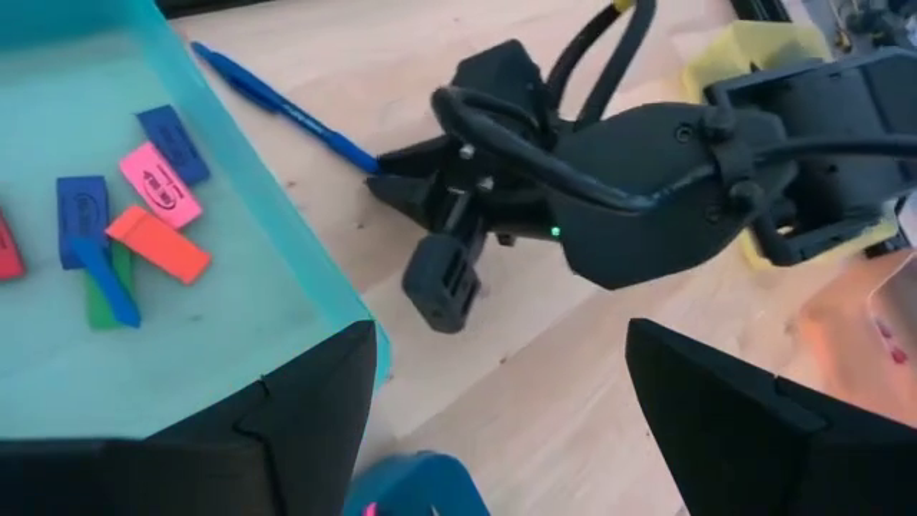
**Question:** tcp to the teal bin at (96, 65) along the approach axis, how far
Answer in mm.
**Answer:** 189 millimetres.

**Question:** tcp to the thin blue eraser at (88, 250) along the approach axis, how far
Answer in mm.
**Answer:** 119 millimetres.

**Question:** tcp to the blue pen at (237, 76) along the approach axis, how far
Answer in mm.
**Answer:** 215 millimetres.

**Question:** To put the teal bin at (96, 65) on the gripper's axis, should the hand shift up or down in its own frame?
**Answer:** Up.

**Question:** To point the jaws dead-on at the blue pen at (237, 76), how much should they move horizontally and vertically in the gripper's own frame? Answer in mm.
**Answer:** 153 millimetres left, then 66 millimetres up.

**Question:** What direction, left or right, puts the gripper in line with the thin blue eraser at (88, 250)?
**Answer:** Left.

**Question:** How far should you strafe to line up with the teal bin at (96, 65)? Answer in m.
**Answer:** 0.22 metres left.

